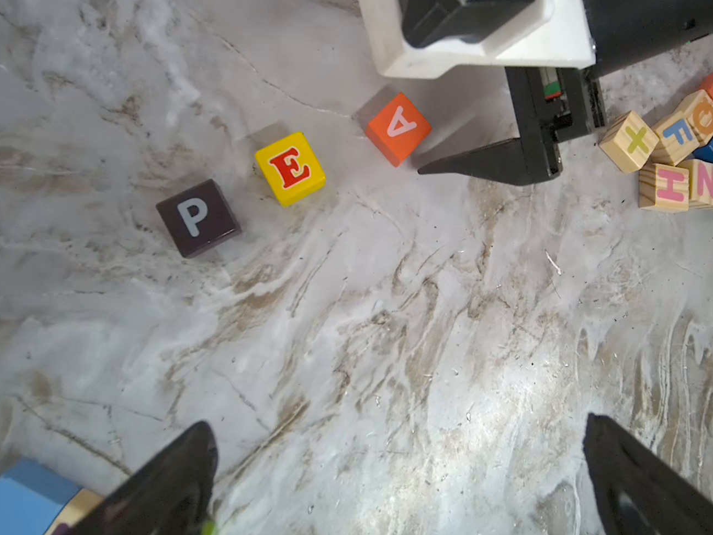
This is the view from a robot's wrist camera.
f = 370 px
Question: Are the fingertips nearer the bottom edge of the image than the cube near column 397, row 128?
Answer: yes

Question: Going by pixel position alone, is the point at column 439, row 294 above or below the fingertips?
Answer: above

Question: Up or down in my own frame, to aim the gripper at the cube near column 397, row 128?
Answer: up

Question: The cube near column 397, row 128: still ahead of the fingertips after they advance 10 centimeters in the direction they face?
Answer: yes

